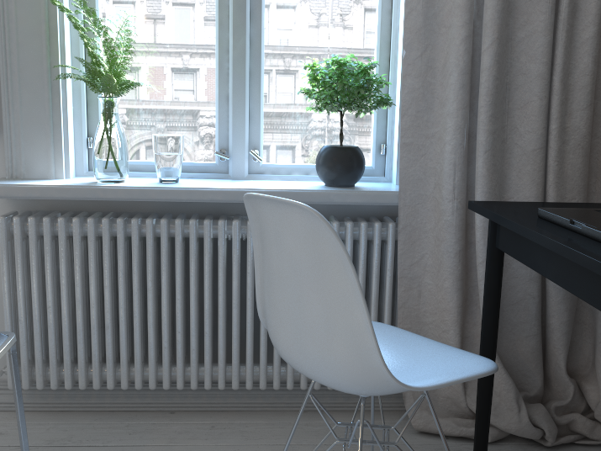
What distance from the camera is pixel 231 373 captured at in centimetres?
237

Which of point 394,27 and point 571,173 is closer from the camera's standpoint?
point 571,173

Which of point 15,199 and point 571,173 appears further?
point 15,199

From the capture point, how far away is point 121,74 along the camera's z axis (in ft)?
7.35

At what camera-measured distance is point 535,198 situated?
215 cm

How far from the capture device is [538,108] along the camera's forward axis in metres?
2.12

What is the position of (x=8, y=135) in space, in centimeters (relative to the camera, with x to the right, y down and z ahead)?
(-89, -27, 230)

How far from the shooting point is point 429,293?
7.40ft

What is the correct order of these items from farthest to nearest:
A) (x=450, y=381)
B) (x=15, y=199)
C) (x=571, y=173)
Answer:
(x=15, y=199) → (x=571, y=173) → (x=450, y=381)

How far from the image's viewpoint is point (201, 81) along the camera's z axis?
245 centimetres

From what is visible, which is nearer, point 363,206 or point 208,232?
point 208,232

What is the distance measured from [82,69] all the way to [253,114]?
55cm

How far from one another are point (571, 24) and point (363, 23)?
0.66 m

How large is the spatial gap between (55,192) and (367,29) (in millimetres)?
1111

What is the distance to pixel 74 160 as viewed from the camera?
7.91ft

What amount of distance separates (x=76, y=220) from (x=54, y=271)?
186mm

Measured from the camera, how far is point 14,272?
7.62 feet

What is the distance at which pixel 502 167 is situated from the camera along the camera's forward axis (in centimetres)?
216

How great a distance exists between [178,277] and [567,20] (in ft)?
4.42

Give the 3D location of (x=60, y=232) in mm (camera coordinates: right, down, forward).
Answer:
(-715, 22, 2238)

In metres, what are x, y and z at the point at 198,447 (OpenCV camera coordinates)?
(-0.30, 0.65, 2.18)

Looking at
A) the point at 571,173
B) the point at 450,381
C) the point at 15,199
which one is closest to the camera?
the point at 450,381

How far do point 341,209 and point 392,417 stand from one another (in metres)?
0.70
